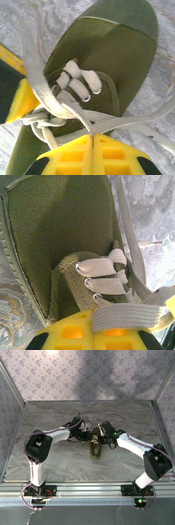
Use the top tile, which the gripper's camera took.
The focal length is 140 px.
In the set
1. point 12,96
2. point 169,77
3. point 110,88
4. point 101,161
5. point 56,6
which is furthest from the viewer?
point 56,6

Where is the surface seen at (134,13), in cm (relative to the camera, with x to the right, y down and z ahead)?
(4.8, -7.4, 14.2)

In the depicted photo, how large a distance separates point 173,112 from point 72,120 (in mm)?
121

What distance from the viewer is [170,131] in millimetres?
161

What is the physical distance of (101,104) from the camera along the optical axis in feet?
0.418

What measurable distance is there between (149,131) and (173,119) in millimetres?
32

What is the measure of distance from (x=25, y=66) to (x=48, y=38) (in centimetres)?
10.8

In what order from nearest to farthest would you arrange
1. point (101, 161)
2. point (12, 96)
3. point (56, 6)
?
point (101, 161), point (12, 96), point (56, 6)

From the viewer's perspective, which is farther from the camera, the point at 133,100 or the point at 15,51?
the point at 15,51

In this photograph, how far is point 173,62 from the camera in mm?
167

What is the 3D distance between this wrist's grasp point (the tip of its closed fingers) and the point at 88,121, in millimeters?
14

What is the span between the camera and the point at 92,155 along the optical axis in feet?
0.214

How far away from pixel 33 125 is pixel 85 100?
4.6 centimetres

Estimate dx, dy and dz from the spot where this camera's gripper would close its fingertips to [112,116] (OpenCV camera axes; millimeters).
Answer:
(20, -9, 38)

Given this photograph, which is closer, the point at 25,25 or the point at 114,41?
the point at 114,41

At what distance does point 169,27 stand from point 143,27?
0.058 m

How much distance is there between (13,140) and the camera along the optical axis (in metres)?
0.187

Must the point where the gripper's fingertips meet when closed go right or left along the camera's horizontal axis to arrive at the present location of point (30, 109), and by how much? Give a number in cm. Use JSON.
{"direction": "left", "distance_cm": 4.7}

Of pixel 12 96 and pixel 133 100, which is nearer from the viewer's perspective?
pixel 12 96

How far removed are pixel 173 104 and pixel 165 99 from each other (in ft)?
0.035

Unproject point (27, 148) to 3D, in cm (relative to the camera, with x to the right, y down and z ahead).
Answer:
(-6.0, 6.2, 14.5)

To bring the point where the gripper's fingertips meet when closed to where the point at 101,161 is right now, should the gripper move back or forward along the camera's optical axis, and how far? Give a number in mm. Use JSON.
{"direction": "back", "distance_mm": 33}

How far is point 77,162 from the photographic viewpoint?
0.197 ft

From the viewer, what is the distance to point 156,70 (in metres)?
0.169

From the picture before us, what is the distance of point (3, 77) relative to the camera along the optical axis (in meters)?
0.084

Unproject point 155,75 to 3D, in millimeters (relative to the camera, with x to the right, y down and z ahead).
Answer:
(83, -15, 169)

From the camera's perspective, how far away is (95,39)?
0.147m
